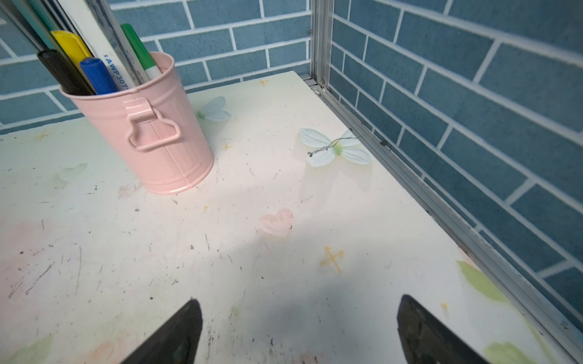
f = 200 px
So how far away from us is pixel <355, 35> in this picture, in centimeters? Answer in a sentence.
From where the picture was taken, pixel <355, 35> is about 36.4 cm away.
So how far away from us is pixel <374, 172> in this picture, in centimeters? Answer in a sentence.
From where the picture was taken, pixel <374, 172> is about 27.0 cm away.
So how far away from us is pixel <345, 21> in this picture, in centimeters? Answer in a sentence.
From where the picture was taken, pixel <345, 21> is about 37.7 cm away.
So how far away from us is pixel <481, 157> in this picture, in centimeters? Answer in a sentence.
From where the picture was taken, pixel <481, 157> is about 23.4 cm away.
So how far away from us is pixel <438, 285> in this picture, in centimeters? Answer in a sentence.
From where the picture was taken, pixel <438, 285> is about 18.3 cm away.
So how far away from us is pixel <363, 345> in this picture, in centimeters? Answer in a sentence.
From where the picture was taken, pixel <363, 345> is about 15.8 cm away.
